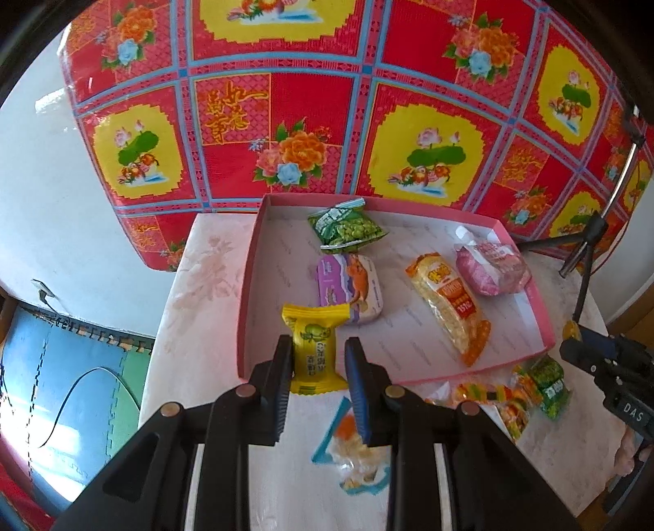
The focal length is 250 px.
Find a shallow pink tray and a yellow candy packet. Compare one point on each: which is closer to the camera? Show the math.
Shallow pink tray: pixel (407, 342), depth ≈ 18.3 cm
Yellow candy packet: pixel (312, 325), depth ≈ 11.3 cm
Depths: 11.3 < 18.3
Closer to the camera: yellow candy packet
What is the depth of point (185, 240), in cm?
28.6
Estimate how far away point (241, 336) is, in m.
0.148
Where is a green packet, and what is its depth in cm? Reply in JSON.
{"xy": [343, 229], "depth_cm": 20.9}
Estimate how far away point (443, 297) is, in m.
0.185
